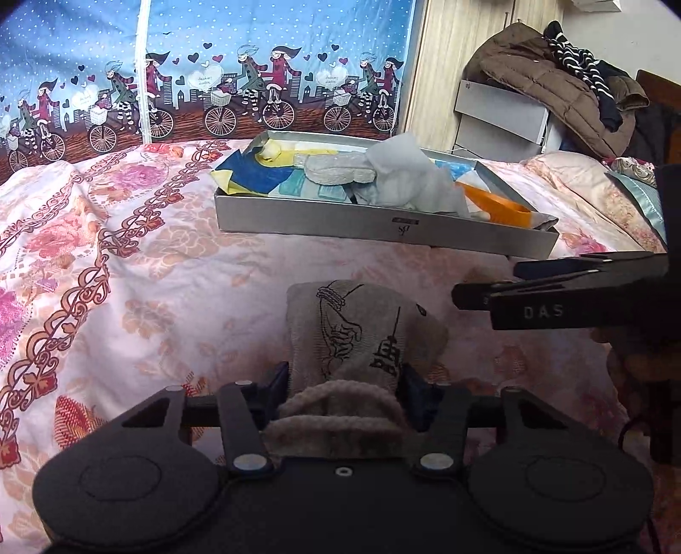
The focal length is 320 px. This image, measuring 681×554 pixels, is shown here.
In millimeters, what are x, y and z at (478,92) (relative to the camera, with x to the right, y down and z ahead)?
(464, -698, 870)

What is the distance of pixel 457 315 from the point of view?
0.737 feet

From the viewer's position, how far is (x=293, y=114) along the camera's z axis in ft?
2.947

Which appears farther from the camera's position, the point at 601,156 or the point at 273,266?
the point at 601,156

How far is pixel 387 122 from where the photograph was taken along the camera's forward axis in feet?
3.414

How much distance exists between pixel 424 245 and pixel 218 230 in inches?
7.73

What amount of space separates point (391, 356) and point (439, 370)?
0.206 feet

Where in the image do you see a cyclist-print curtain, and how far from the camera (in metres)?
[212, 85], 0.733 metres

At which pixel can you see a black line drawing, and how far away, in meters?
(356,328), 0.155 meters

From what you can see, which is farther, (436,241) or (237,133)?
(237,133)

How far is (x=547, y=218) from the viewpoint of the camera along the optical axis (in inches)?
12.24

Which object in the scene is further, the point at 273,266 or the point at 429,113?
the point at 429,113

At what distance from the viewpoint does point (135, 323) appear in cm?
17.1

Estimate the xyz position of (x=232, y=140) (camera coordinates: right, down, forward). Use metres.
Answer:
(-0.199, -0.273, 0.495)

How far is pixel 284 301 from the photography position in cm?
21.5

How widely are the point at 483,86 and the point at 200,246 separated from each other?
1.066 meters

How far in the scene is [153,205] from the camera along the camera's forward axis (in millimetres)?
298

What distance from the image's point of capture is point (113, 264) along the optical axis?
20.9cm

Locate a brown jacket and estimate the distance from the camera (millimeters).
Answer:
[553, 85], 609 millimeters

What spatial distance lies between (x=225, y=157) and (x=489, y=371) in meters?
0.452
